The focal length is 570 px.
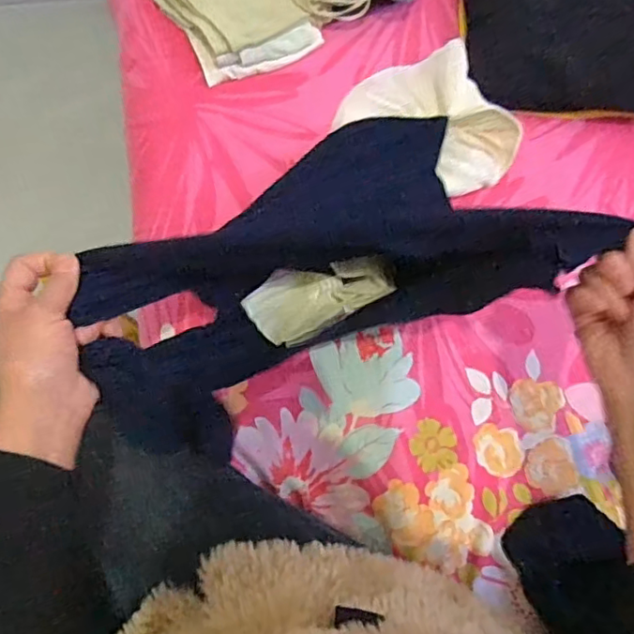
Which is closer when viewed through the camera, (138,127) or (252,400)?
(252,400)

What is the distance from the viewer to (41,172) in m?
1.063

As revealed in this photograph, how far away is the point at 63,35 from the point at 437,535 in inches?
43.80

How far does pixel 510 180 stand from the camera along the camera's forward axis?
0.652 meters

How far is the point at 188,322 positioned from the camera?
59.9 centimetres

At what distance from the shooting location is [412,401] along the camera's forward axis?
580 millimetres

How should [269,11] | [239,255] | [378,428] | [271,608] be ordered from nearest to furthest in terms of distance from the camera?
[271,608] → [239,255] → [378,428] → [269,11]

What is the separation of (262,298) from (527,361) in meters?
0.282

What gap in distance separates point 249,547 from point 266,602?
0.057 meters

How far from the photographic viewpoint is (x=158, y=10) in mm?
677

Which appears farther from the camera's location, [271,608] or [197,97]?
[197,97]

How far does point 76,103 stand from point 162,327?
0.690 m

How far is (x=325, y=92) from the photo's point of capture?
666 mm

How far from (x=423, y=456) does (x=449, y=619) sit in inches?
7.38

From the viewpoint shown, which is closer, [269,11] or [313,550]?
[313,550]

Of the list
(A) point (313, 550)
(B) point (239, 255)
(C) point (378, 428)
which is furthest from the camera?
(C) point (378, 428)

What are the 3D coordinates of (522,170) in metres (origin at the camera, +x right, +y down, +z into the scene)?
(0.222, -0.159, 0.655)

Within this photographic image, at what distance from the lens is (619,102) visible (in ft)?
2.205

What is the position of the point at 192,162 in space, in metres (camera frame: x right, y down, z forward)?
(-0.141, -0.172, 0.643)

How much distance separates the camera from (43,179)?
1063 mm

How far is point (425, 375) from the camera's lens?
58.9 centimetres

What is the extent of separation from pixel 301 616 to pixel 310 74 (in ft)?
1.851

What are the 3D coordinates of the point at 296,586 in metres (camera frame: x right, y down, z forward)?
(-0.014, 0.179, 0.374)
